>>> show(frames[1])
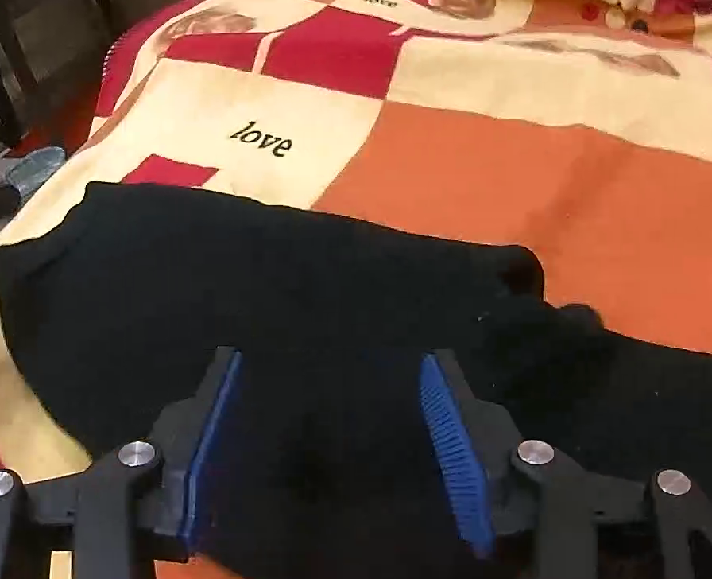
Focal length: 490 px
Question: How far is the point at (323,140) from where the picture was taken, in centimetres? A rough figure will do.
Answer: 32 centimetres

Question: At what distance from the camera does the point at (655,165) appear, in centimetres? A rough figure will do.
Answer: 22 centimetres

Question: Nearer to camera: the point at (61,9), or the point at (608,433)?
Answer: the point at (608,433)

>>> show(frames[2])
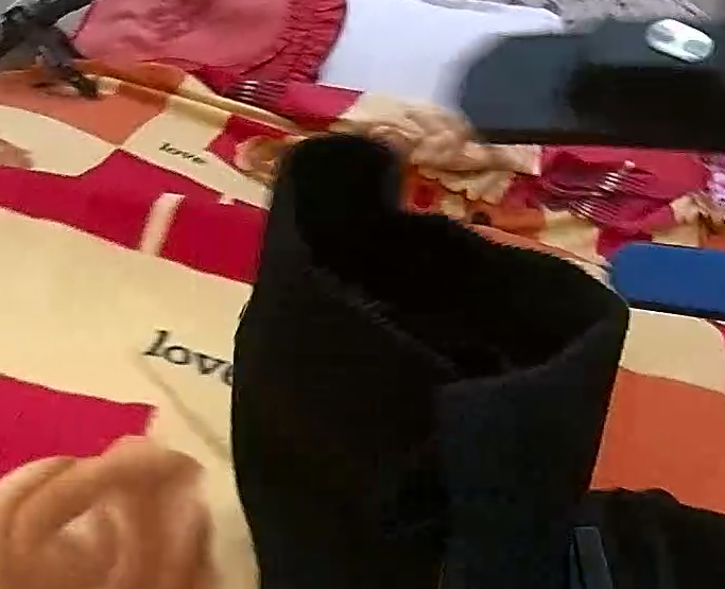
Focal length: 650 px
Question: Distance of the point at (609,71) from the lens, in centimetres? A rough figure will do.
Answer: 8 centimetres

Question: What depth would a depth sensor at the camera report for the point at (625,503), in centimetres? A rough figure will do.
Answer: 22 centimetres

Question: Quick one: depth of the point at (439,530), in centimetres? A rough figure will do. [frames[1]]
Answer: 13 centimetres

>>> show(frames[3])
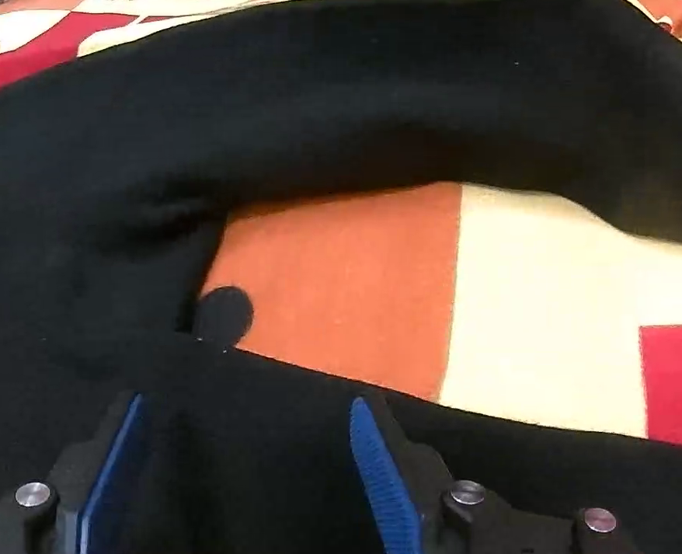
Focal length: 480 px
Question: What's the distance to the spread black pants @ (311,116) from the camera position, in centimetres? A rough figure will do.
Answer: 19 centimetres

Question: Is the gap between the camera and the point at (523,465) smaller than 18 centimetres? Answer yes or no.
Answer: yes

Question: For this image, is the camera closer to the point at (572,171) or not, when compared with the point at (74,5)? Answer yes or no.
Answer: yes

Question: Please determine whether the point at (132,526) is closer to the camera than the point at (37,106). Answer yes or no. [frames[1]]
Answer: yes

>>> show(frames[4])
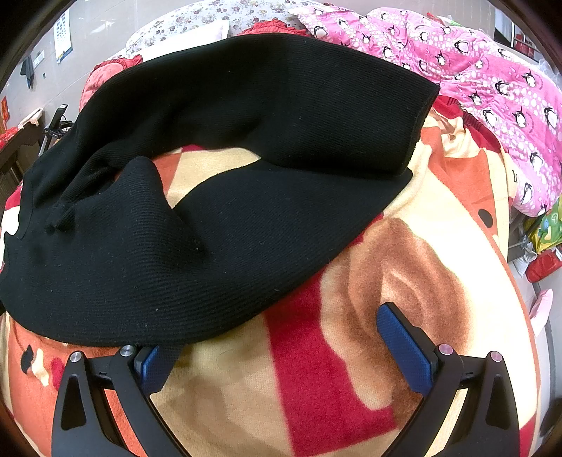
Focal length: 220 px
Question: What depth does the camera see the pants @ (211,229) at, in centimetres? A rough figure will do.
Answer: 12 centimetres

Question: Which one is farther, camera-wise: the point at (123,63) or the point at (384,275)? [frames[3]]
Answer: the point at (123,63)

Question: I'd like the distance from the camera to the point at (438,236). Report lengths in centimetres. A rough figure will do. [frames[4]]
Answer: 13 centimetres

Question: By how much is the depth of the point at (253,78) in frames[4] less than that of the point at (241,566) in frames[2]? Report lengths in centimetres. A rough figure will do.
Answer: 8 centimetres

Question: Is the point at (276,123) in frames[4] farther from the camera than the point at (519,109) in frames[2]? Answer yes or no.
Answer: yes

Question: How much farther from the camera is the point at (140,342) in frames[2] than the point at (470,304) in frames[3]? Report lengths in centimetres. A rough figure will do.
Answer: 13 centimetres

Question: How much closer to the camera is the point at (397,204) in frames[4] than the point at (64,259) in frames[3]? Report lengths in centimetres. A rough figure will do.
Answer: 4 centimetres

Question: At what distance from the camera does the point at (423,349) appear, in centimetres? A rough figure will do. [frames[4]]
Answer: 6 centimetres

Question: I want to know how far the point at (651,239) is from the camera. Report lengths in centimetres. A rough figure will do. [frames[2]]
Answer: 84 centimetres

